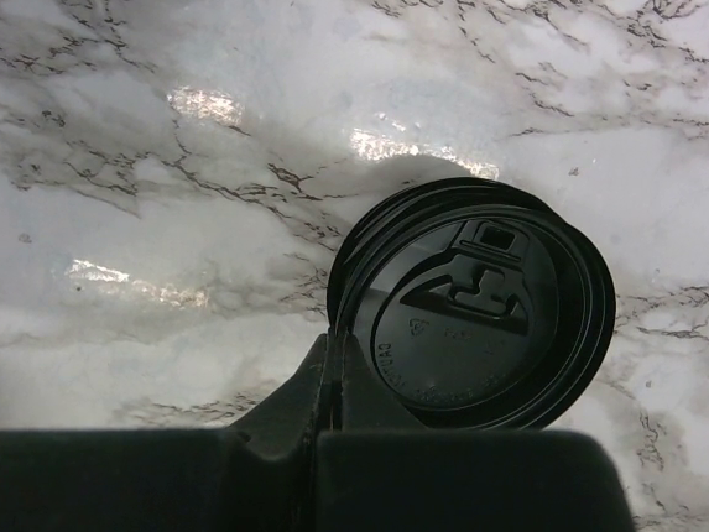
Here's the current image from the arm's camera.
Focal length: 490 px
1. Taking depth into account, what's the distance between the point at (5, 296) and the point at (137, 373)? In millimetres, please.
Approximately 62 mm.
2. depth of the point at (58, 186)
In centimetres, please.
Around 19 cm.
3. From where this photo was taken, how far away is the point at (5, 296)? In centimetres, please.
20 cm.
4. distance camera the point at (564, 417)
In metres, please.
Looks like 0.24 m.
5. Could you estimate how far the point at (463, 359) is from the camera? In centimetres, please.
17 cm.
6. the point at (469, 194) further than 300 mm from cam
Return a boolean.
False
